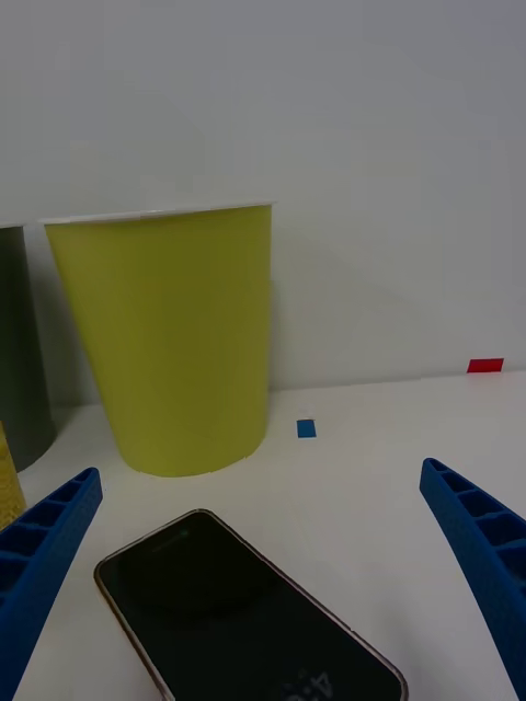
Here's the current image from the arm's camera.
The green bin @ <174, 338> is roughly 166mm across.
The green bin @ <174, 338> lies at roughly 342mm from the camera.
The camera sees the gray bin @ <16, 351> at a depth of 395mm.
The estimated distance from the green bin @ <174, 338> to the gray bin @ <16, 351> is 167mm.
